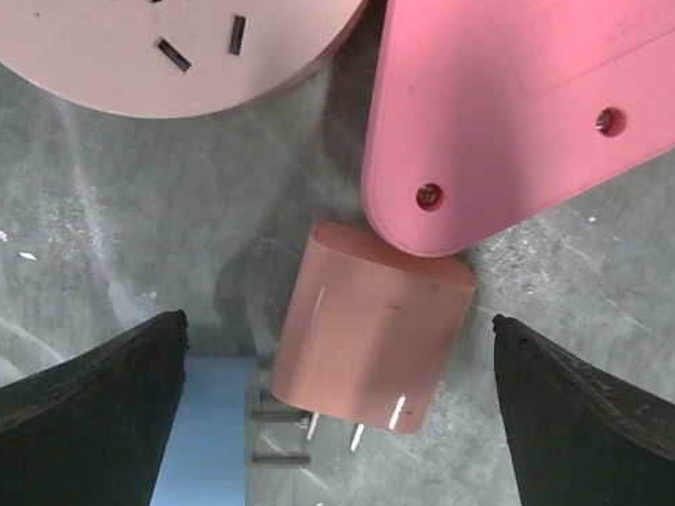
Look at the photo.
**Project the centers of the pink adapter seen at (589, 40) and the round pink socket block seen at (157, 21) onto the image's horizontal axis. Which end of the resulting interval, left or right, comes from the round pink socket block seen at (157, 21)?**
left

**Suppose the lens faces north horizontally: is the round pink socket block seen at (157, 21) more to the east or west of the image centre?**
west

